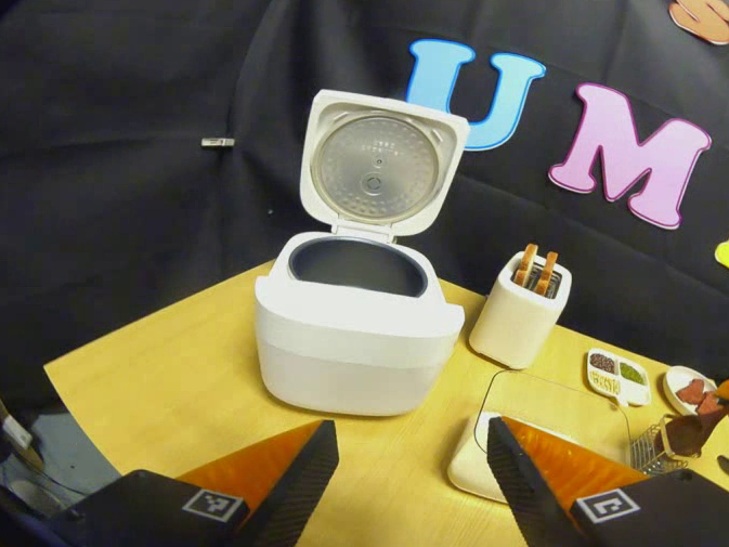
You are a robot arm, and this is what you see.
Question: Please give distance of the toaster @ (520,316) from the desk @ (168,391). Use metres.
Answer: I get 0.526 m.

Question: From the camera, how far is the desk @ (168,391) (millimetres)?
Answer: Maybe 393 mm.

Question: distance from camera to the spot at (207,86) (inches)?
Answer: Roughly 29.5 in.

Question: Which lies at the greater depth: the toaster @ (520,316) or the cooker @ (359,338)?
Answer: The toaster, it's more distant.

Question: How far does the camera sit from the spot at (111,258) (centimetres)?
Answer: Approximately 75.5 cm.

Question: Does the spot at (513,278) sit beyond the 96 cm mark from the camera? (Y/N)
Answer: N

